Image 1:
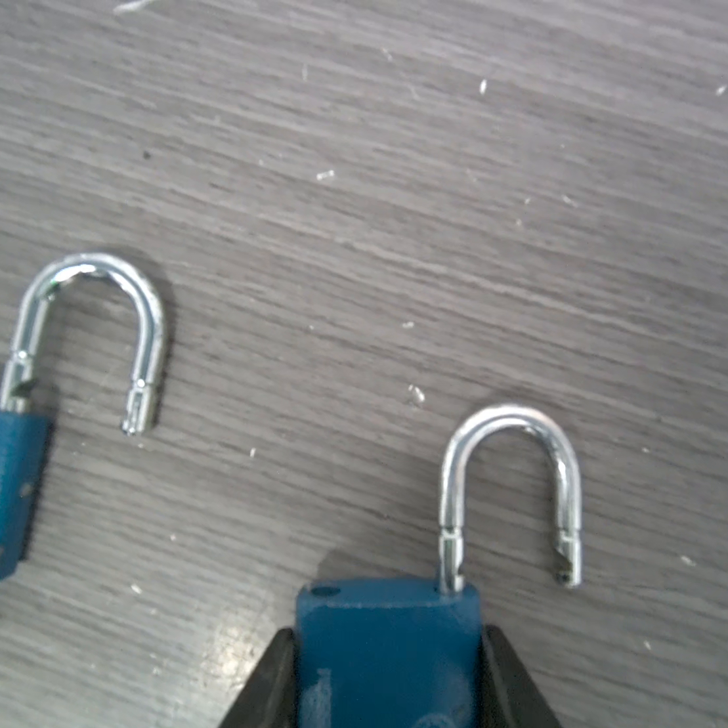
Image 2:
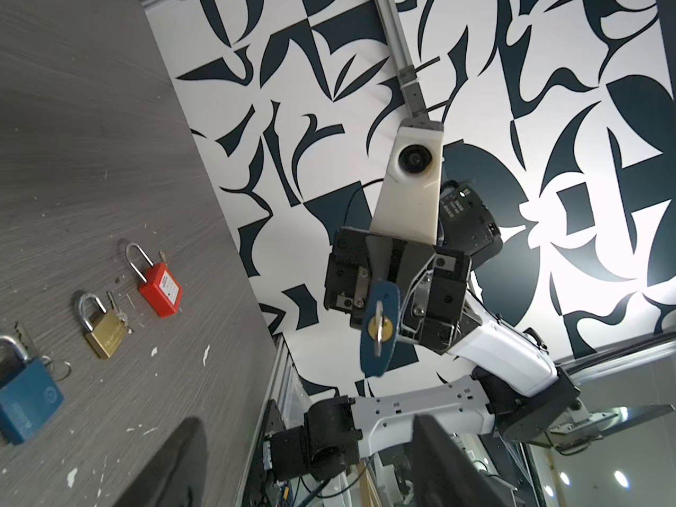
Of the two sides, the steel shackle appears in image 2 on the left.
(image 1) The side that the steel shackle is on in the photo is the right.
